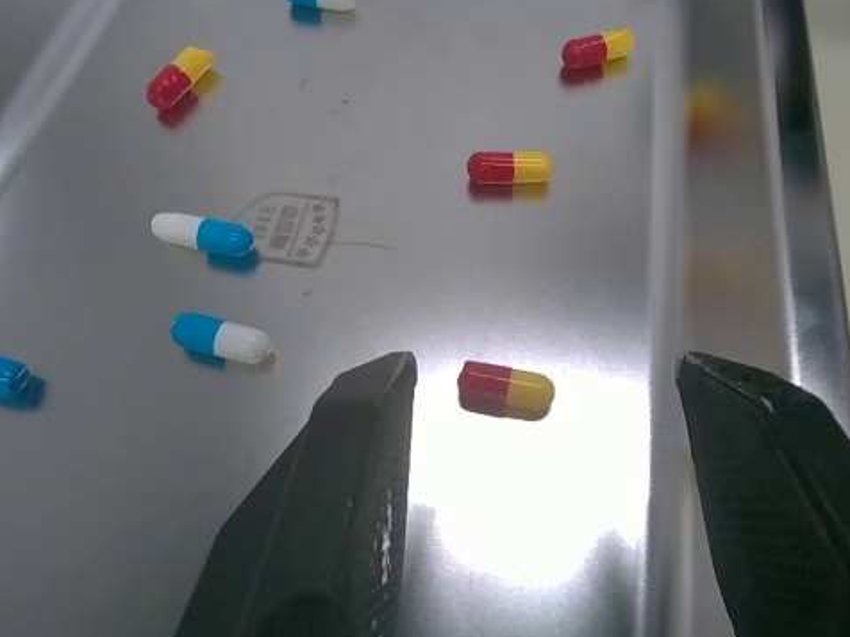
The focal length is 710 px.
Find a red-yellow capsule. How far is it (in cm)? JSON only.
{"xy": [502, 391], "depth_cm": 13.3}
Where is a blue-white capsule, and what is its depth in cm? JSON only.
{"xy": [216, 236], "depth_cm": 15.0}
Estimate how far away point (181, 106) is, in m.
0.177
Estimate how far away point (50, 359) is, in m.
0.140
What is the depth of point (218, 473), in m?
0.128
